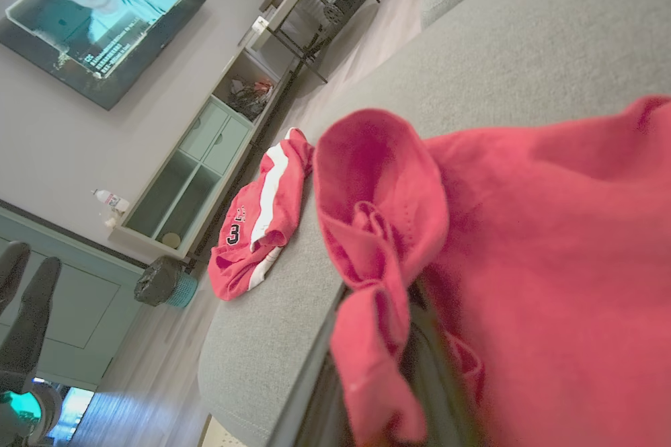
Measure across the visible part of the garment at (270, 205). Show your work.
Real size ≈ 21.7 cm
Edges: (216, 294), (308, 143)
Apparent size = √((308 - 216)² + (294 - 143)²) = 177 px
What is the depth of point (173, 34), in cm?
229.1
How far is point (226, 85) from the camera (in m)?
2.471
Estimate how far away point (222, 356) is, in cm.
37.7
